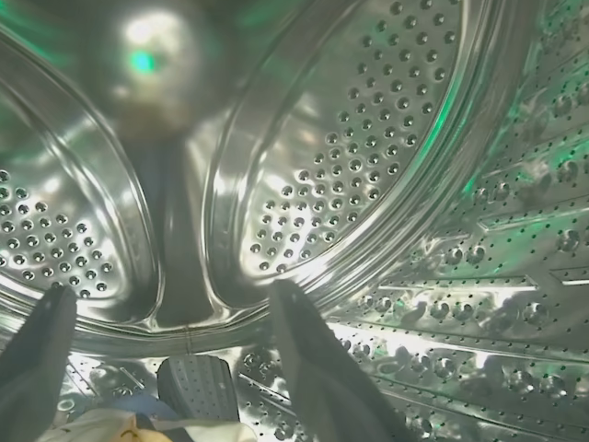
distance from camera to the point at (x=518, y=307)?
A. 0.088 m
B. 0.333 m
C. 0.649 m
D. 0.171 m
B
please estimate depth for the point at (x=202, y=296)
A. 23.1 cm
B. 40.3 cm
B
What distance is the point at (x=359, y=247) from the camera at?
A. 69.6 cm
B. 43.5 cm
B
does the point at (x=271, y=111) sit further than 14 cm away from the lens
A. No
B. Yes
B
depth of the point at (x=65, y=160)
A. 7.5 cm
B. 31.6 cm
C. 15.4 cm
B
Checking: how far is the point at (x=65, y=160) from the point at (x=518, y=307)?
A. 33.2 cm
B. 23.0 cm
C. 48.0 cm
A
